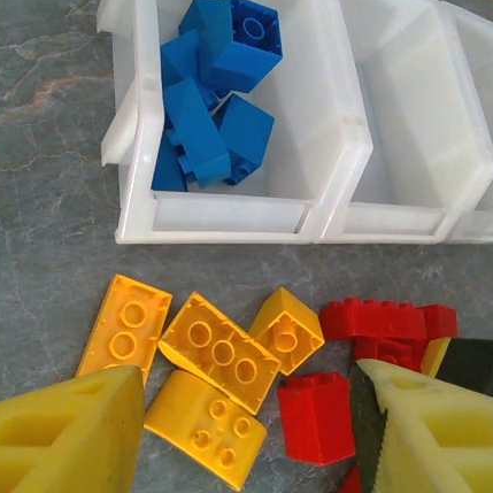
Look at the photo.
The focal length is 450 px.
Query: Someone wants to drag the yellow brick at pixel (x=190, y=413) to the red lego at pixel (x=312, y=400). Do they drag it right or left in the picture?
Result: right
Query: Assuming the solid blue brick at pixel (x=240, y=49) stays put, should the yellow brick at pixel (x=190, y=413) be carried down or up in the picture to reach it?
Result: up
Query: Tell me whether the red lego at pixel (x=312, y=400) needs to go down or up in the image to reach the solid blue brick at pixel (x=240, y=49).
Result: up
